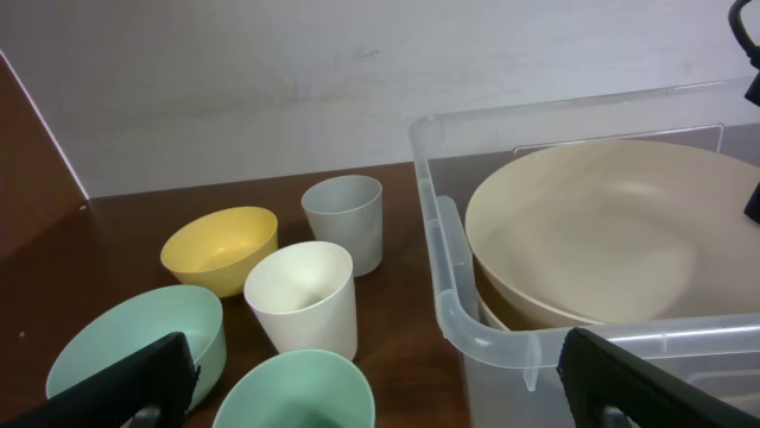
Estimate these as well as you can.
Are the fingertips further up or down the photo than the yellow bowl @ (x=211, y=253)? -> Down
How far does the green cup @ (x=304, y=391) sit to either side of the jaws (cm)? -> 4.2 centimetres to the left
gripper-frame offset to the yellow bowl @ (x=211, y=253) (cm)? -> 19.6 centimetres to the left, 16.3 centimetres down, 30.7 centimetres forward
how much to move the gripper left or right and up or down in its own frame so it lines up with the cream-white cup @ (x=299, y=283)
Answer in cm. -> 6.5 centimetres to the left, 11.3 centimetres down
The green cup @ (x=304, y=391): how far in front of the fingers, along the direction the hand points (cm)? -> 7.8 centimetres
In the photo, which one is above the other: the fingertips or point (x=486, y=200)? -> Point (x=486, y=200)
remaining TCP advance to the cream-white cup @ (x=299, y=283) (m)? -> 0.182 metres
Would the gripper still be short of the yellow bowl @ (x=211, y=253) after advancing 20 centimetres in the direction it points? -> Yes
